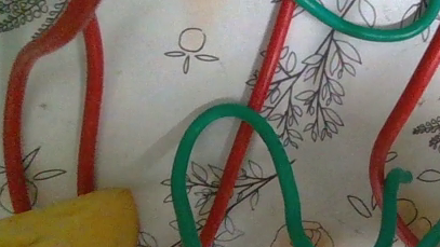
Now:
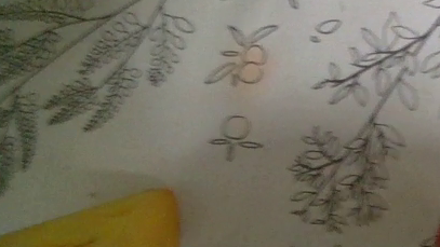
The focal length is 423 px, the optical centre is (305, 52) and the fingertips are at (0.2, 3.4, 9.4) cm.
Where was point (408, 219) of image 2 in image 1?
[362, 135]
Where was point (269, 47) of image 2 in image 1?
out of view
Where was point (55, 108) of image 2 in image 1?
[0, 15]
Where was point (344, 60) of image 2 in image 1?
out of view
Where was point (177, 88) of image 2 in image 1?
out of view
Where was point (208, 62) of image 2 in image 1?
out of view
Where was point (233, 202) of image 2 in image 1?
[189, 115]
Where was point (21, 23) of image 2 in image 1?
out of view
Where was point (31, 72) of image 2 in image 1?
out of view
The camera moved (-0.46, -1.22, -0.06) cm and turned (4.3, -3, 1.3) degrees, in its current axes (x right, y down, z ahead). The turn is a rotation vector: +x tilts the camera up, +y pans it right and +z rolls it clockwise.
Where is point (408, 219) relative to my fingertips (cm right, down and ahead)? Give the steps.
Same point in image 1: (362, 135)
Lens distortion: small
Without the rotation = (362, 135) rotated by (-4.3, 3, -1.3) degrees = (388, 168)
Parallax in y = 168 - 219 = -51 px
Pixels from centre = 168 - 52 = 116 px
Depth = (focal length * move down - pixels from centre * move ahead) / parallax = (423 * (-1.22) - 116 * (-0.06)) / (-51) = (-516.06 - (-6.96)) / (-51) = -509.1 / (-51) = 10.0 cm
Right of the camera = (x - centre x) * depth / focal length = (408 - 305) * 10.0 / 423 = 2.4 cm
Down from the camera = (y - centre y) * depth / focal length = (219 - 52) * 10.0 / 423 = 3.9 cm
Offset = (right, down, depth) - fingertips = (2.4, 3.9, 10.0) - (0.2, 3.4, 9.4) = (2.2, 0.5, 0.6) cm
Between the fingers? maybe
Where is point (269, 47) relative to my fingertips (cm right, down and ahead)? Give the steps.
Same point in image 1: out of view, so can't triangulate
Depth by eye ≈ 9.5 cm
Right of the camera = (x - centre x) * depth / focal length = (269 - 305) * 9.5 / 423 = -0.8 cm
Down from the camera = (y - centre y) * depth / focal length = (47 - 52) * 9.5 / 423 = -0.1 cm
Offset = (right, down, depth) - fingertips = (-0.8, -0.1, 9.5) - (0.2, 3.4, 9.4) = (-1.0, -3.5, 0.1) cm
Between the fingers? no
